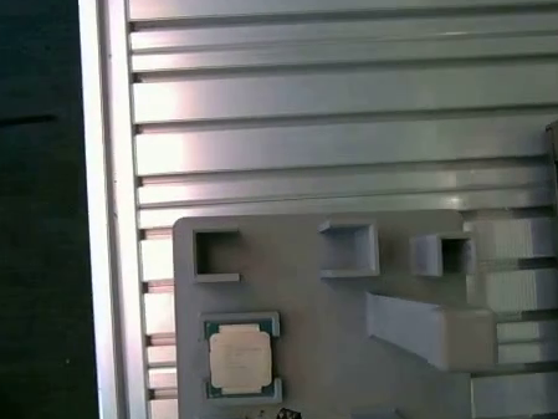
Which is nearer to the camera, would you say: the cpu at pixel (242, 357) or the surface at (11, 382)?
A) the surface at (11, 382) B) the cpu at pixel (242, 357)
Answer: B
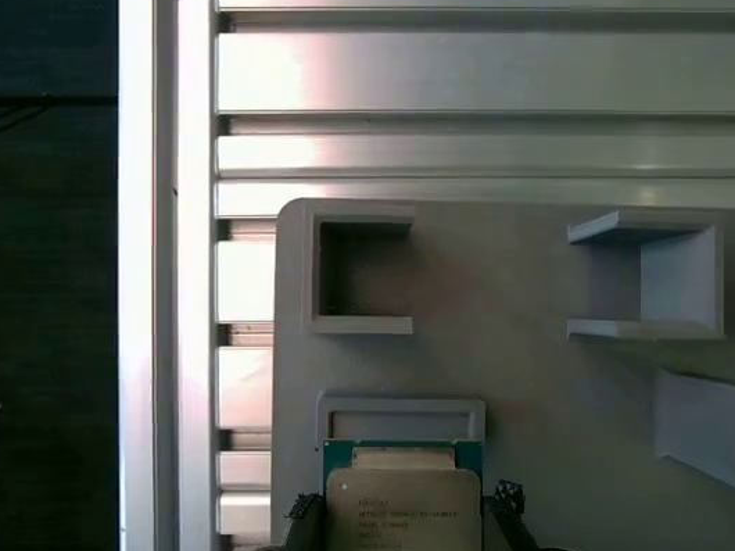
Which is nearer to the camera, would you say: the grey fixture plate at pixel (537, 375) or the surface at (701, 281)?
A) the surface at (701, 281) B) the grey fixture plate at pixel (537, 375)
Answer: A
